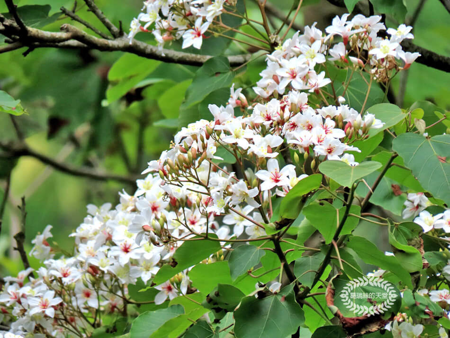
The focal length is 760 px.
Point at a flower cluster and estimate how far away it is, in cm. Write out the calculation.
Pixel: (320, 49)
Edges: (260, 73), (412, 36)
Span in the image = √((412 − 260)² + (73 − 36)²) = 156 px
Physical span ≈ 18.0 cm
Distance = focal length × physical span ÷ span in the image = 760 × 18.0 ÷ 156 = 87.7 cm
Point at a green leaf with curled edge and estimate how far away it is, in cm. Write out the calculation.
Pixel: (187, 258)
Edges: (153, 279), (216, 237)
Span in the image = √((216 − 153)² + (279 − 237)²) = 76 px
Physical span ≈ 8.0 cm
Distance = focal length × physical span ÷ span in the image = 760 × 8.0 ÷ 76 = 80.0 cm
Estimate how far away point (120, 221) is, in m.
0.937
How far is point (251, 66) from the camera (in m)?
1.084
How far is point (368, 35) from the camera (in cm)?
87.1
